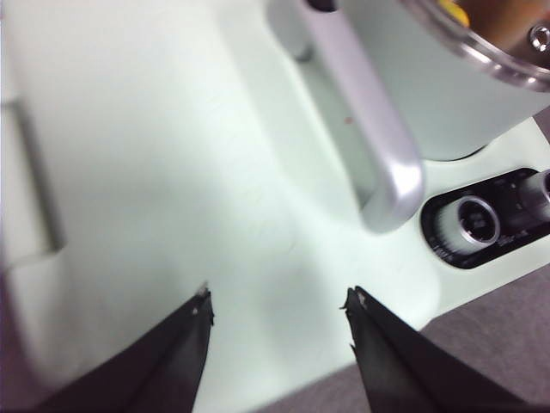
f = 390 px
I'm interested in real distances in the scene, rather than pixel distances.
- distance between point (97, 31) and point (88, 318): 14.0 cm
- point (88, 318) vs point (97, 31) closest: Point (88, 318)
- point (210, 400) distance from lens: 15.1 cm
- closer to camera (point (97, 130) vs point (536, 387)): Point (97, 130)
